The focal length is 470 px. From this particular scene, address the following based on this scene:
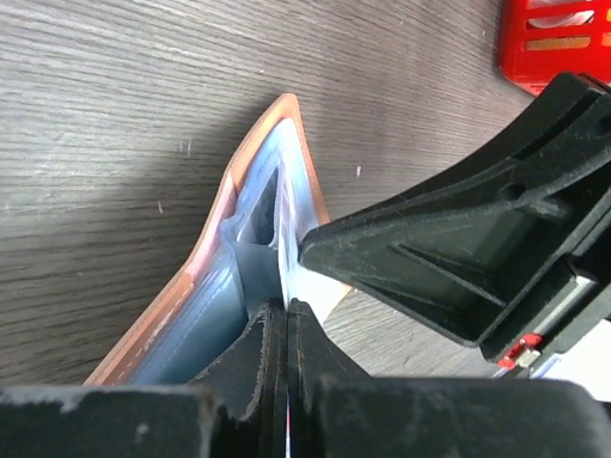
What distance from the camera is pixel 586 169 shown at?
0.473 feet

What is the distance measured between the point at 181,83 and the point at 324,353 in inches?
4.06

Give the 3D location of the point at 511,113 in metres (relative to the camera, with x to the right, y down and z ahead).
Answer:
(0.168, -0.095, 0.391)

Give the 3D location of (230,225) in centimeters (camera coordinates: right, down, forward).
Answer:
(-2.4, -0.1, 15.1)

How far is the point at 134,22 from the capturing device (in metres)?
0.140

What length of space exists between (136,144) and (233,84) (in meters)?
0.045

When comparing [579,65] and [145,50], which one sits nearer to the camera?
[145,50]

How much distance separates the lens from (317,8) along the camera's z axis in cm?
20.0

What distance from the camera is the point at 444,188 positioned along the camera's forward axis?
0.177m

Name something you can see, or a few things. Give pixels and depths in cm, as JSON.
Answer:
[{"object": "card holder", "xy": [254, 193], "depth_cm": 16.1}]

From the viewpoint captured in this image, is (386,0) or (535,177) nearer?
(535,177)

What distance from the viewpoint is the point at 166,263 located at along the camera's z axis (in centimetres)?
15.7

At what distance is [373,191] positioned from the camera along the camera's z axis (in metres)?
0.249

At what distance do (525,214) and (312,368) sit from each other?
4.34 inches

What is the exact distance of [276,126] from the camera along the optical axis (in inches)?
7.07

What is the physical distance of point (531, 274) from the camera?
0.545 feet

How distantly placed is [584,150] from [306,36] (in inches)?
4.46

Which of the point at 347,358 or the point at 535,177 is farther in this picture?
the point at 535,177
